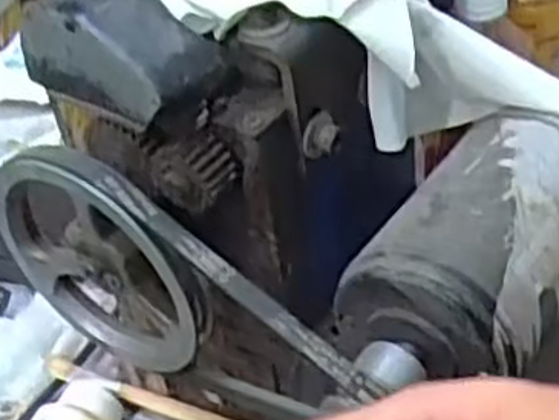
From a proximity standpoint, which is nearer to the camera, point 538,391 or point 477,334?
point 538,391

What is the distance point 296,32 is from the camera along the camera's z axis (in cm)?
41.7

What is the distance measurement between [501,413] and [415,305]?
109 millimetres

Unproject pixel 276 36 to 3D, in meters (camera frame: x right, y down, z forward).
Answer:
(-0.001, -0.073, 0.413)

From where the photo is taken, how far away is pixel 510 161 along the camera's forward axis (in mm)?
437

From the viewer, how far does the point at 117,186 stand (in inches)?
15.70

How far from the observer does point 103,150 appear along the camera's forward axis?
0.447 metres

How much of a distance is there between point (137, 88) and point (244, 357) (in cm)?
18.4

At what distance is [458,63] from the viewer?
1.503 feet

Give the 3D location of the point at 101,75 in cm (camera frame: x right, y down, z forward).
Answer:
(-7.0, -5.3, 39.4)

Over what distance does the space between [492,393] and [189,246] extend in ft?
0.475

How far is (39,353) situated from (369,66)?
11.41 inches

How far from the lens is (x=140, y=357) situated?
18.56 inches

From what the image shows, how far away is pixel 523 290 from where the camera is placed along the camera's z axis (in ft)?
1.303

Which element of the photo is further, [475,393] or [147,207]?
[147,207]

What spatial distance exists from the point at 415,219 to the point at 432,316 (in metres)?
0.045

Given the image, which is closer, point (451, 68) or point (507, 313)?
point (507, 313)

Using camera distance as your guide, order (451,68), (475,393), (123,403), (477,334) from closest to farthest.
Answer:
(475,393) → (477,334) → (451,68) → (123,403)

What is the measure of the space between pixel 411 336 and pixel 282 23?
0.143 meters

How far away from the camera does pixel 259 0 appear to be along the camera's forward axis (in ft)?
1.411

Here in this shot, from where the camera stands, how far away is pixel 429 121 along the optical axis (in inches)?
19.88

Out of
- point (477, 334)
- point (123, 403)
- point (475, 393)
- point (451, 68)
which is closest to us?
point (475, 393)

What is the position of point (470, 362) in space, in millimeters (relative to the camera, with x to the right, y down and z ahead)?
(80, 63, 398)
